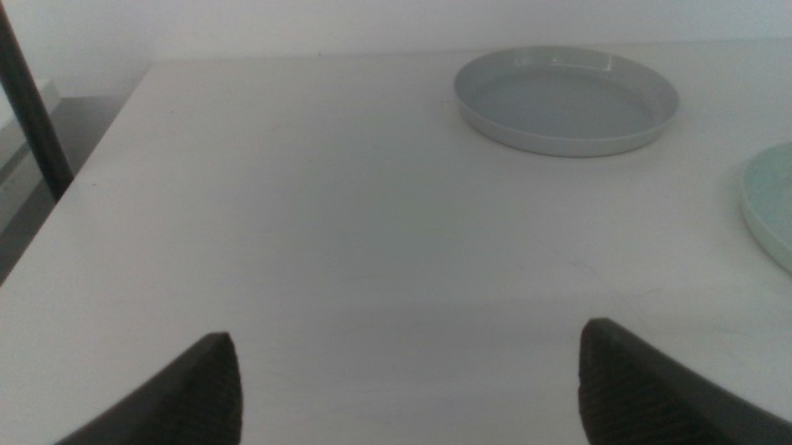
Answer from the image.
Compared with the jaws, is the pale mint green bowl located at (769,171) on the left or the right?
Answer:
Right, judging by the image.
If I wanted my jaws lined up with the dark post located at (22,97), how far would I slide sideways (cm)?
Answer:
Should be 24.7 centimeters left.
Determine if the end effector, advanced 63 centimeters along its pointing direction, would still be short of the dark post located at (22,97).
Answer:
no
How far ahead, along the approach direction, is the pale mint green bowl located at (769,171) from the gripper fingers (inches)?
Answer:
Roughly 11.3 inches.
